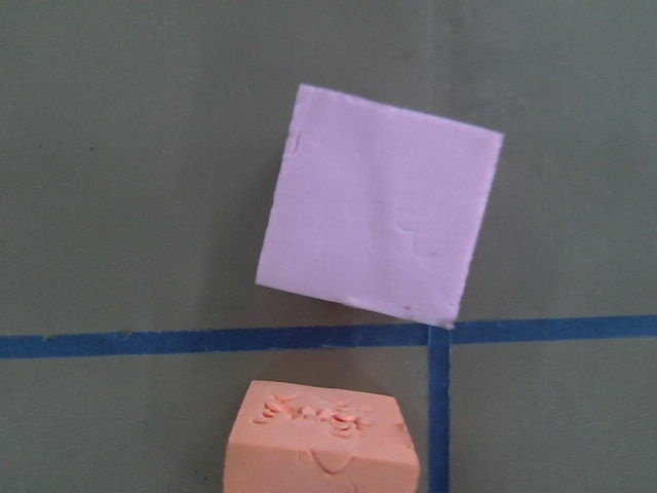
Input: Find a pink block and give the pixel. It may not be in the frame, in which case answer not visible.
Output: (x=378, y=221)
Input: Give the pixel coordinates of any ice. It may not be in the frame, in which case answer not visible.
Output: not visible
